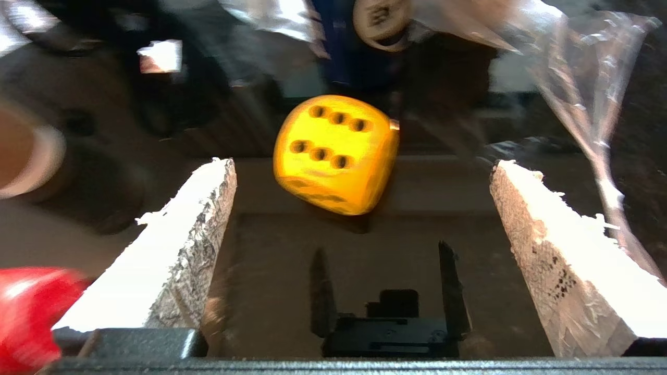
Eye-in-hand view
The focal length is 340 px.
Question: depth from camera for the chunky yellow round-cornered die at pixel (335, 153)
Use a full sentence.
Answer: The camera is separated from the chunky yellow round-cornered die at pixel (335, 153) by 0.164 meters.

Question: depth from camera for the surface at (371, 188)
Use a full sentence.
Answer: The camera is separated from the surface at (371, 188) by 0.171 meters.

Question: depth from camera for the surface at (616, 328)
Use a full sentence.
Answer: The camera is separated from the surface at (616, 328) by 0.062 meters.

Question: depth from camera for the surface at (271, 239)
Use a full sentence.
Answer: The camera is separated from the surface at (271, 239) by 0.204 meters.

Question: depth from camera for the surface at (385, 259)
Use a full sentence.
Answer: The camera is separated from the surface at (385, 259) by 0.188 meters.

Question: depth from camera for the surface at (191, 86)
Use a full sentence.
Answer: The camera is separated from the surface at (191, 86) by 0.264 meters.

